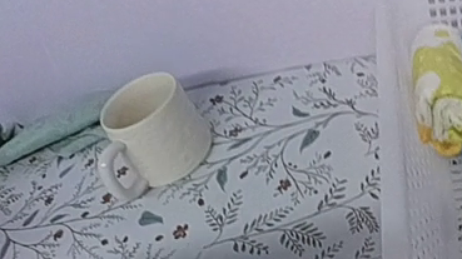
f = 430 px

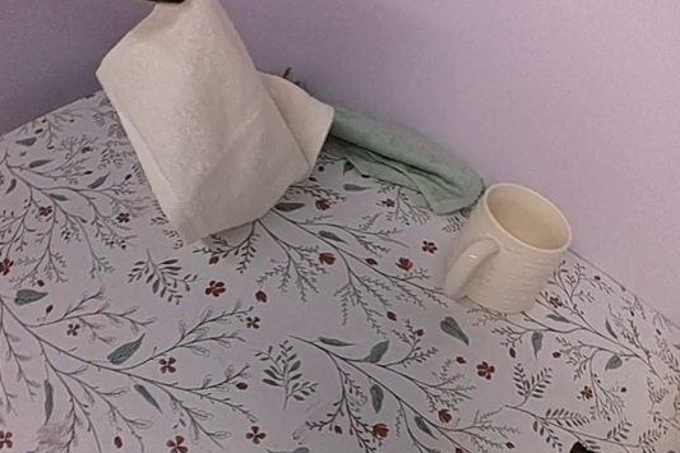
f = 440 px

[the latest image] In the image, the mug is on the right.
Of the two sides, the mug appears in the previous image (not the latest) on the left.
